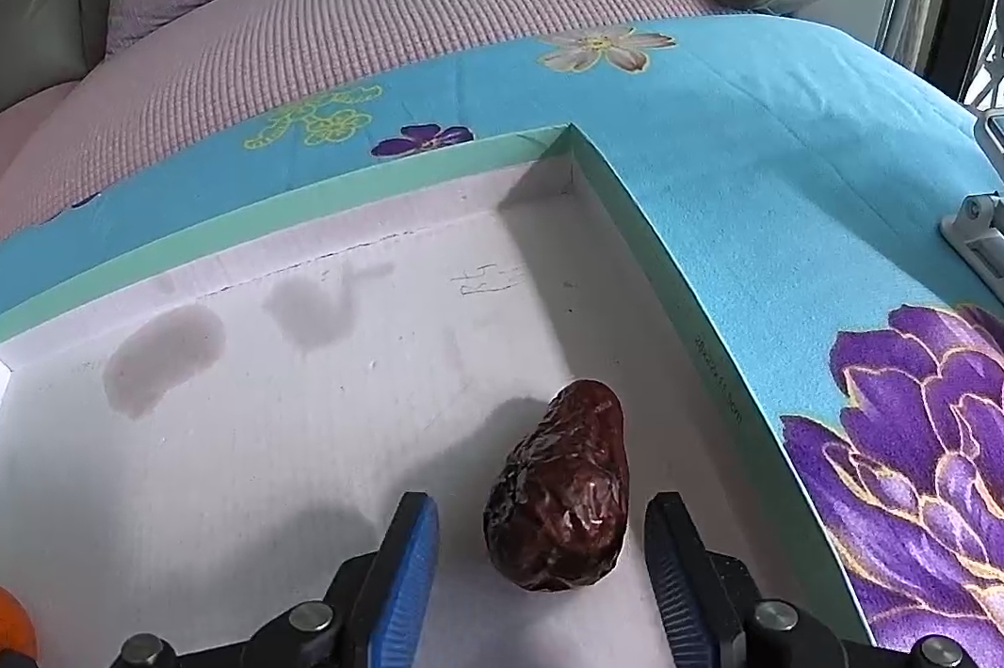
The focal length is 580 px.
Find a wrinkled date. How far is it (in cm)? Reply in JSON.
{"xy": [560, 488], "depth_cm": 11.1}
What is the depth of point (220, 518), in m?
0.15
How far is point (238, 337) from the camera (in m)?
0.19
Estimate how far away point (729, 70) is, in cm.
27.8
